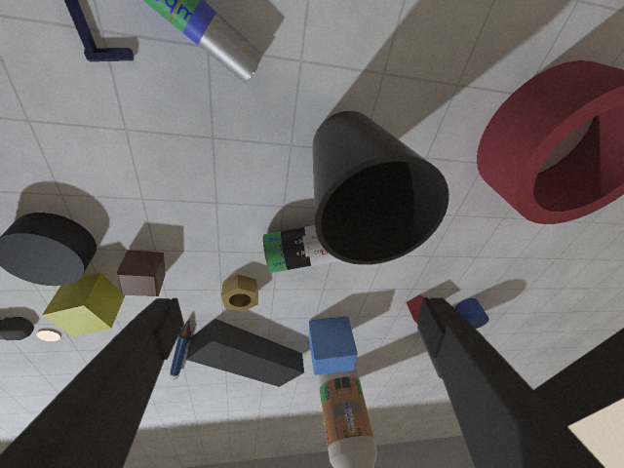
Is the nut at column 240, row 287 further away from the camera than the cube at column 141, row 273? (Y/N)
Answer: Y.
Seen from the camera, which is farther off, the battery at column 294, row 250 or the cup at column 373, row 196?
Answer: battery
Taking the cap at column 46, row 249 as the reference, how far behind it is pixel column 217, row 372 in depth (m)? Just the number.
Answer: 0.196
